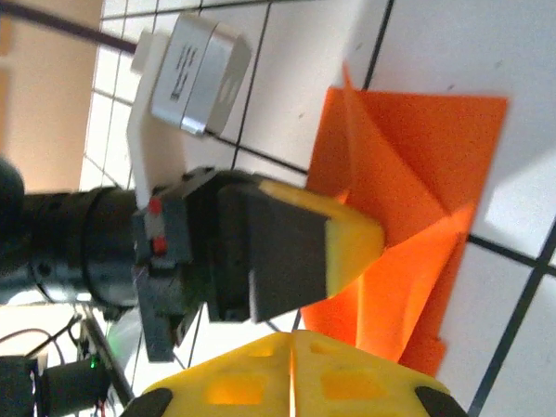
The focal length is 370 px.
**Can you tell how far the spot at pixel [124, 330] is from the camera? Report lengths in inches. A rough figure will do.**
17 inches

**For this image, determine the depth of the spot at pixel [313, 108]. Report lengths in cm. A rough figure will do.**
21 centimetres

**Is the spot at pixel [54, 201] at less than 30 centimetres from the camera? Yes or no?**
yes

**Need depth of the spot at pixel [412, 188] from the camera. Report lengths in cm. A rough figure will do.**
16 centimetres

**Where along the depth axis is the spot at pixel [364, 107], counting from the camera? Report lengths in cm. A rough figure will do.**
19 centimetres

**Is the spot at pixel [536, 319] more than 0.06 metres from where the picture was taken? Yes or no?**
yes

